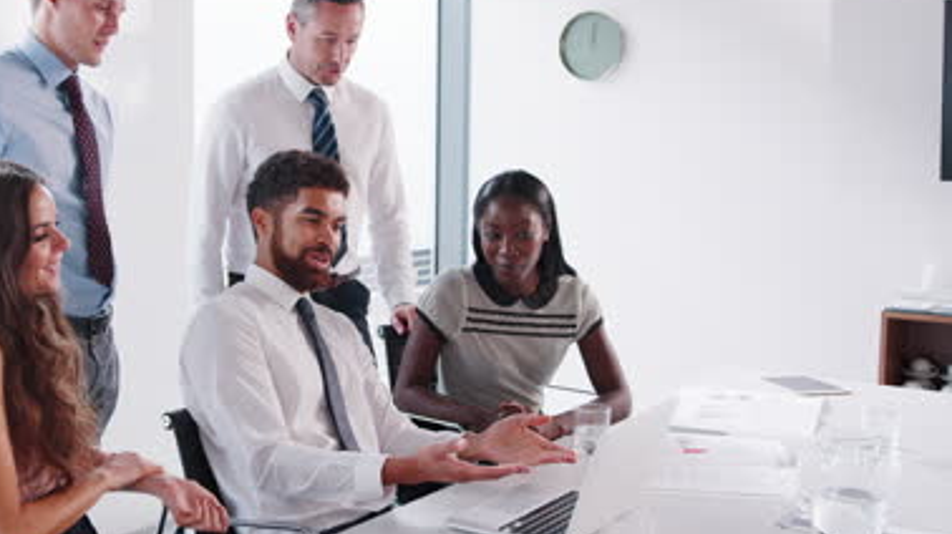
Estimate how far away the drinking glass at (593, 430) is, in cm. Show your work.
Edges: (594, 402), (586, 457)
Actual span ≈ 10.6 cm
Span in the image = √((594 - 586)² + (457 - 402)²) = 56 px
Focal length ≈ 1210 px
Distance from the camera = focal length · actual span / span in the image = 1210 · 10.6 / 56 = 229.0 cm
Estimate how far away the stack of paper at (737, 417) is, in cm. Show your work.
Edges: (674, 407), (816, 418)
Actual span ≈ 31.5 cm
Span in the image = √((816 - 674)² + (418 - 407)²) = 142 px
Distance from the camera = focal length · actual span / span in the image = 1210 · 31.5 / 142 = 268.4 cm
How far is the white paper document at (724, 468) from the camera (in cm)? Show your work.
Edges: (660, 460), (795, 468)
Actual span ≈ 25.0 cm
Span in the image = √((795 - 660)² + (468 - 460)²) = 135 px
Distance from the camera = focal length · actual span / span in the image = 1210 · 25.0 / 135 = 224.1 cm
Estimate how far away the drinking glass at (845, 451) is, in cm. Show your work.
Edges: (894, 401), (798, 519)
Actual span ≈ 28.2 cm
Span in the image = √((894 - 798)² + (519 - 401)²) = 152 px
Distance from the camera = focal length · actual span / span in the image = 1210 · 28.2 / 152 = 224.5 cm
